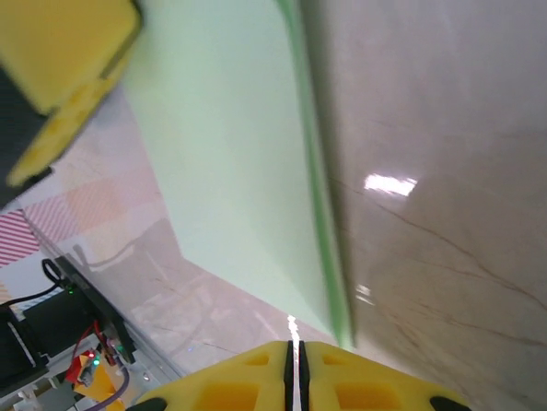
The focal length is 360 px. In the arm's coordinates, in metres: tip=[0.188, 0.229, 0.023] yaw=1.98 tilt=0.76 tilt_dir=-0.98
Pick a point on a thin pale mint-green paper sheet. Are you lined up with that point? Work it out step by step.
Thin pale mint-green paper sheet: pixel (217, 82)
Spot straight below the gripper: (335, 322)
Error right in the image ≈ -0.041 m
Error up in the image ≈ 0.059 m
Image right, in the arm's axes = (cos(yaw), sin(yaw)) = (cos(1.98), sin(1.98)) = (-0.398, 0.917)
Image up, in the arm's axes = (-sin(yaw), cos(yaw)) = (-0.917, -0.398)
Move = error right · image right + error up · image up = -0.041 · (-0.398, 0.917) + 0.059 · (-0.917, -0.398) = (-0.038, -0.061) m
Goal = tip + move = (0.188, 0.229) + (-0.038, -0.061) = (0.150, 0.168) m
Distance to move = √((-0.038)² + (-0.061)²) = 0.072 m
Lined up (within 0.02 m)? 0.072 ≥ 0.02, so no
